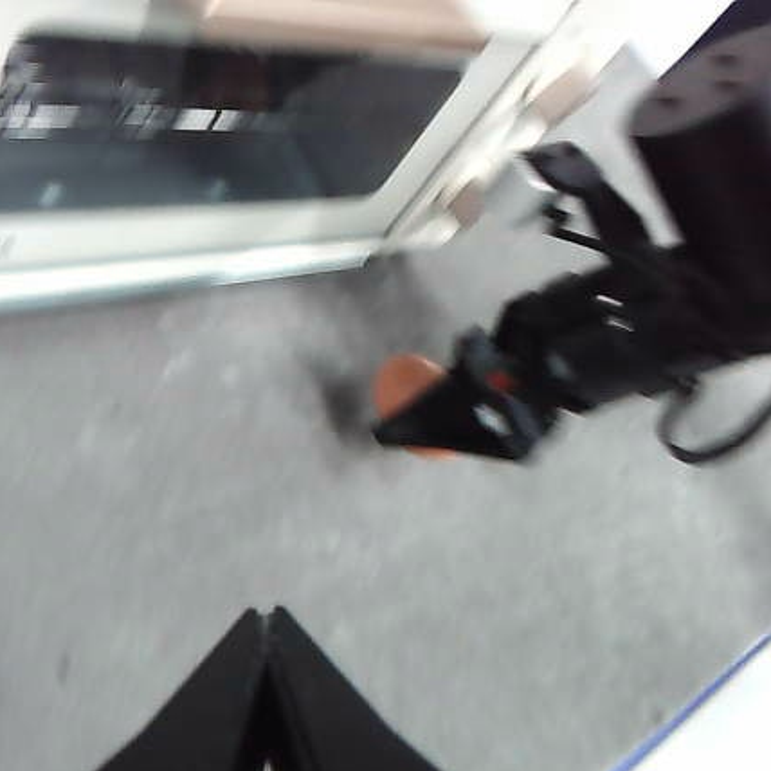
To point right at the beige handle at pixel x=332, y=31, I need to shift 0.020 meters right and 0.101 meters up.
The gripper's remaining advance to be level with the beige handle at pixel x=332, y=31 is 0.197 meters.
